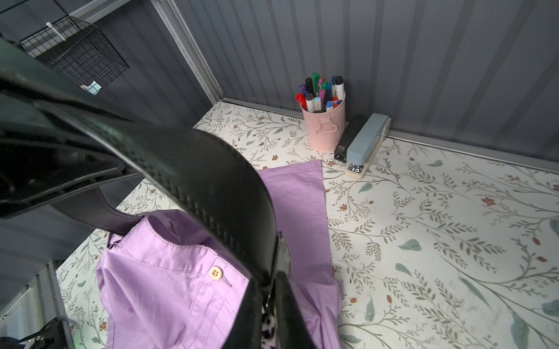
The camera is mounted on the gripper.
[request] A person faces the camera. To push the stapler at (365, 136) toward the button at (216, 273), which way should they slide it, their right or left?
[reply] Right.
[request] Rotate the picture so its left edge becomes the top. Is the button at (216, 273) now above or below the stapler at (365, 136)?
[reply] Above.
